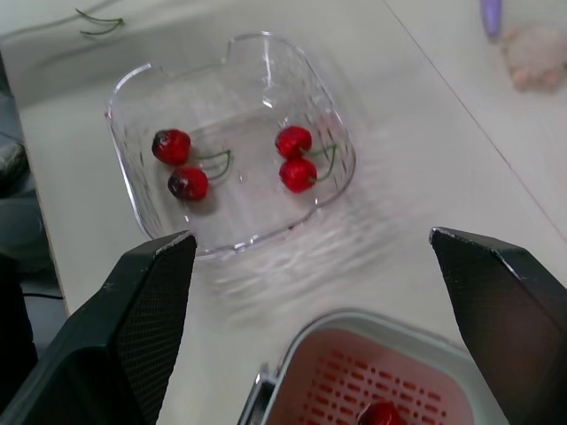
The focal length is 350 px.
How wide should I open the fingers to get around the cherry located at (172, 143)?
about 2.9 centimetres
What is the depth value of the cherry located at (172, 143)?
about 28.7 centimetres
